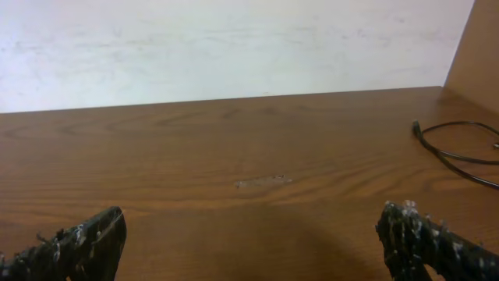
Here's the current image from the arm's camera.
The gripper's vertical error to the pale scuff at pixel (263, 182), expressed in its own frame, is 13.4 cm down.
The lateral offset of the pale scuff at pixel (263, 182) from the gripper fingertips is 2.2 cm to the right.
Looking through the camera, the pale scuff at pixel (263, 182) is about 36.1 cm away.
